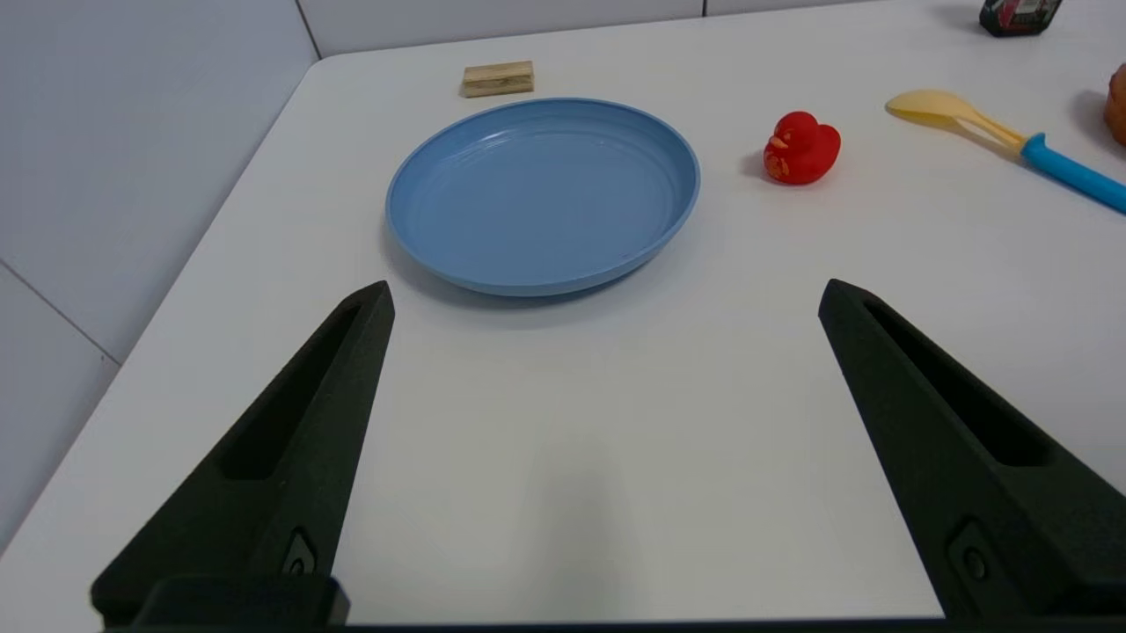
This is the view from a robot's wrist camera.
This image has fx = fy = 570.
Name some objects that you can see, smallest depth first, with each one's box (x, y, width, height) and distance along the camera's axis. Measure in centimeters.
1. black and red object: [91, 280, 1035, 353], 6.8 cm
2. red rubber duck: [764, 111, 77, 74], 36.0 cm
3. blue plate: [386, 98, 314, 198], 38.4 cm
4. yellow and blue spoon: [886, 90, 240, 124], 40.2 cm
5. wooden block: [463, 61, 71, 37], 49.2 cm

